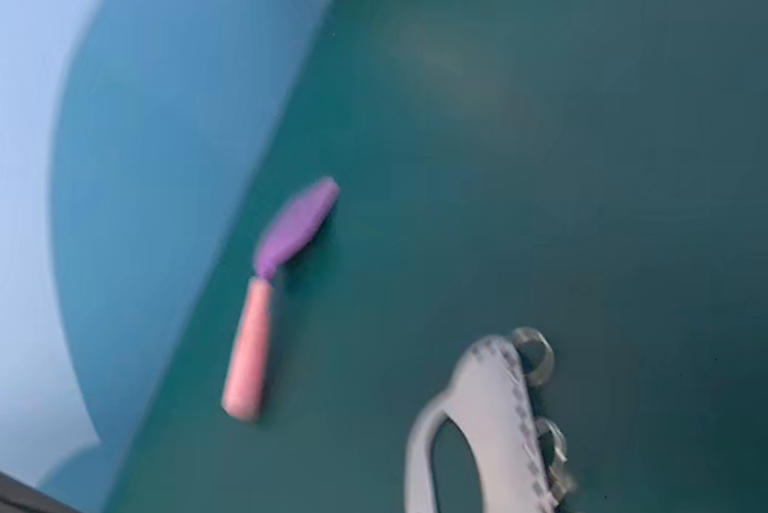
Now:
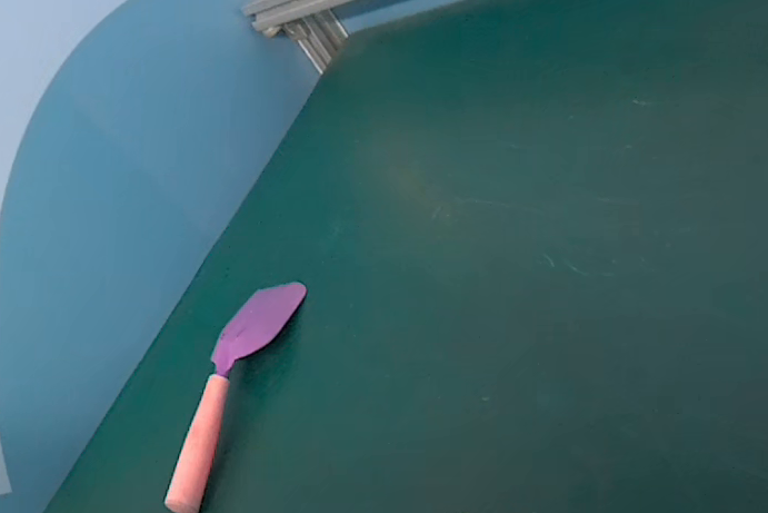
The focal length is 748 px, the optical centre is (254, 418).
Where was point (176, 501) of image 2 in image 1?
[233, 403]
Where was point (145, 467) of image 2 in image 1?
[208, 387]
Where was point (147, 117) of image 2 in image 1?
[171, 61]
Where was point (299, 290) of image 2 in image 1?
[330, 186]
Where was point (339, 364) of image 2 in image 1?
[371, 240]
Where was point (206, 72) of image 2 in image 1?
[222, 6]
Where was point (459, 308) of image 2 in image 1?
[478, 151]
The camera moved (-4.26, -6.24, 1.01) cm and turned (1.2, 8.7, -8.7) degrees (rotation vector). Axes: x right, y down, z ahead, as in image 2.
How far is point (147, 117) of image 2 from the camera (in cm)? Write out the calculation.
Match in image 1: (171, 61)
Lens distortion: small, but non-square pixels can throw off triangulation
Estimated depth ≈ 73.9 cm
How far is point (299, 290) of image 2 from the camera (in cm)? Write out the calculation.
Match in image 1: (330, 186)
Lens distortion: small, but non-square pixels can throw off triangulation
Estimated depth ≈ 60.4 cm
